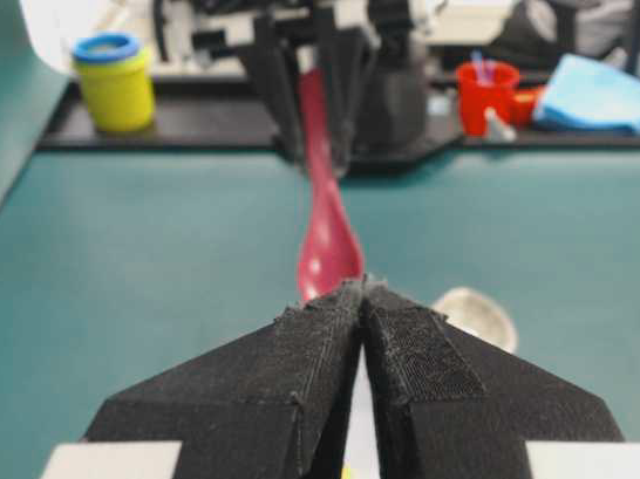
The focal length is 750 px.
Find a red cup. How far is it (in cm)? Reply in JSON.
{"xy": [485, 95], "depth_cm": 80.6}
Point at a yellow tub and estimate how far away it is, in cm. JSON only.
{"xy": [115, 80], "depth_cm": 77.8}
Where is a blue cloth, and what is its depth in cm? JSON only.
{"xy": [604, 98], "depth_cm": 85.8}
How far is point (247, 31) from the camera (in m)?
0.31
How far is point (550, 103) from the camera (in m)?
0.83
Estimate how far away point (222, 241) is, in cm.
64.4
